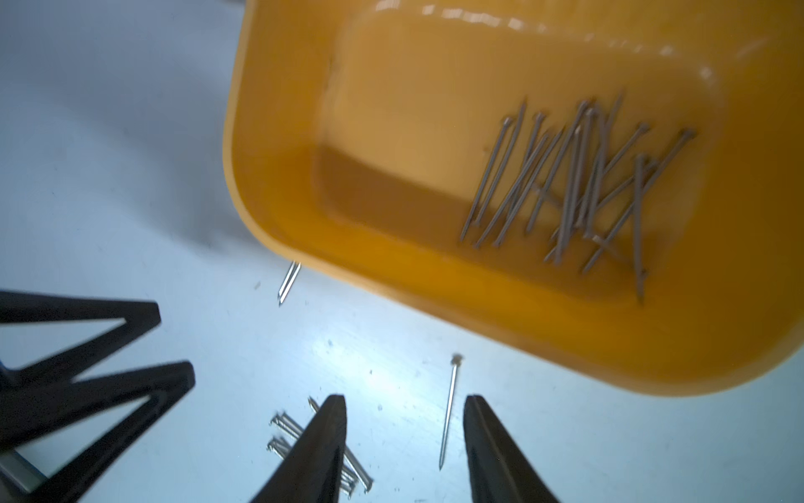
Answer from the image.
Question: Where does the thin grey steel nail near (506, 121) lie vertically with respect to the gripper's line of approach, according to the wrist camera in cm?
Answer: Moving 7.6 cm up aligns it.

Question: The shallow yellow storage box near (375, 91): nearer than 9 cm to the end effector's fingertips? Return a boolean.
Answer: false

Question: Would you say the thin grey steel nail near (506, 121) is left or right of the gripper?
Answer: The answer is right.

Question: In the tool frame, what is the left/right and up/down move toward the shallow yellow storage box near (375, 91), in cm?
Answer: Go 1.9 cm left and 9.1 cm up.

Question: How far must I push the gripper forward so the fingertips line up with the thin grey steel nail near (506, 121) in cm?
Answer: Close to 11.9 cm.

